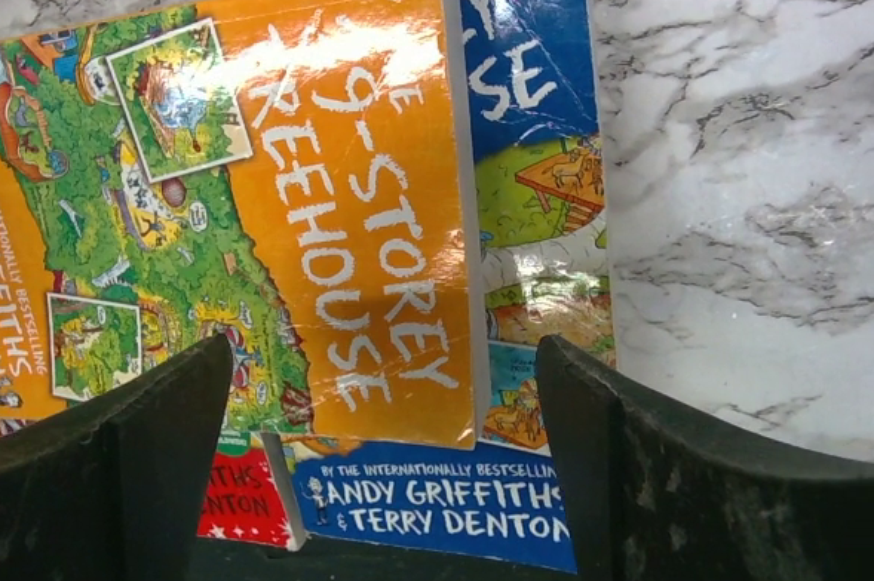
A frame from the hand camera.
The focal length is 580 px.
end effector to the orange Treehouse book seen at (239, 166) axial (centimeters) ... 5.1
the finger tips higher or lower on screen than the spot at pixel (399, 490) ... higher
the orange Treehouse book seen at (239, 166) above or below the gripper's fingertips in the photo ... above
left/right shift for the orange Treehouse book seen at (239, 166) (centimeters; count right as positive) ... -4.1
